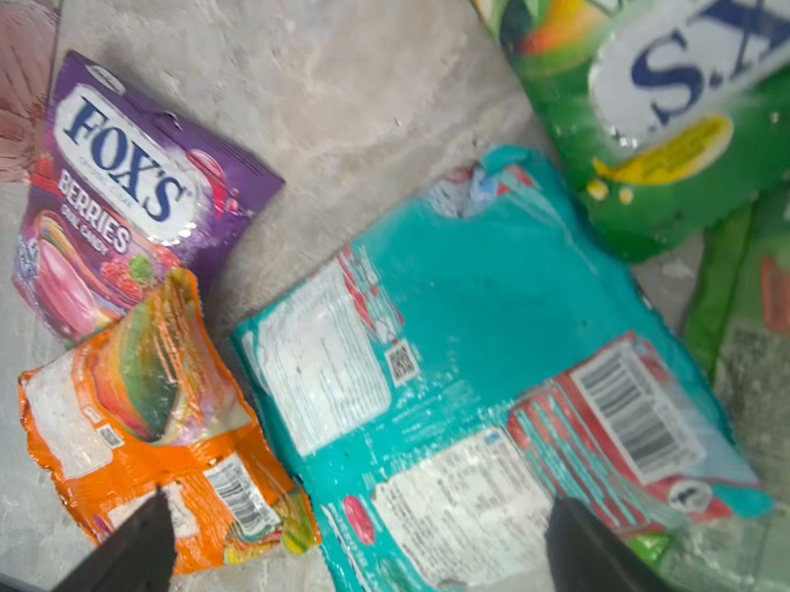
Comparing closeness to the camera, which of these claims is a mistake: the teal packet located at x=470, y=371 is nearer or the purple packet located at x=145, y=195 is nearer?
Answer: the purple packet is nearer
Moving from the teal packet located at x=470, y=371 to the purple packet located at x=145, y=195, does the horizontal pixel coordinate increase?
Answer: no
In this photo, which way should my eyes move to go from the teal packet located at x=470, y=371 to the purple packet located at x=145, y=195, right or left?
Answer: left
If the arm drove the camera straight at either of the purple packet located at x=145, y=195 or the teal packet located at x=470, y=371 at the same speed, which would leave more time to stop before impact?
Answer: the purple packet
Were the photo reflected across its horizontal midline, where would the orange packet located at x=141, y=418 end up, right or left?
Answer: left
